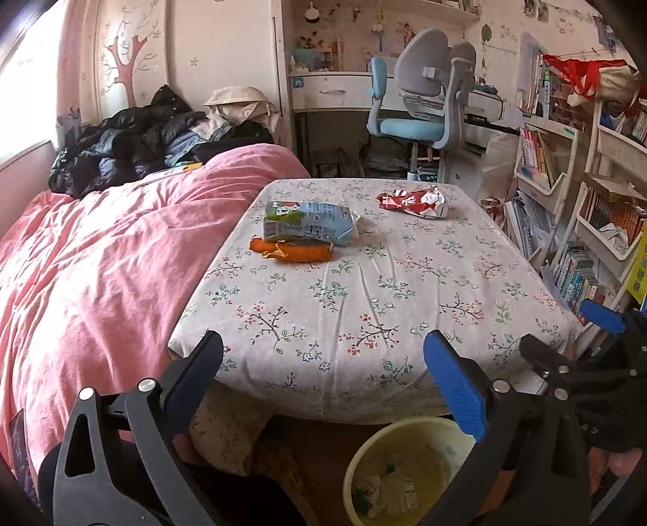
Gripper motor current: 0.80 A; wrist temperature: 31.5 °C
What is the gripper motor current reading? 0.80 A
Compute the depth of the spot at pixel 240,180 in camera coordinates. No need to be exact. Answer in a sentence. The camera is 0.54 meters from the spot at pixel 240,180.
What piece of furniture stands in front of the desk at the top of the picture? A desk chair
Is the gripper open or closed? Open
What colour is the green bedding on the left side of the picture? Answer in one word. Pink
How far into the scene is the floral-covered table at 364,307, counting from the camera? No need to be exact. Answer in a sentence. The depth is 0.26 meters.
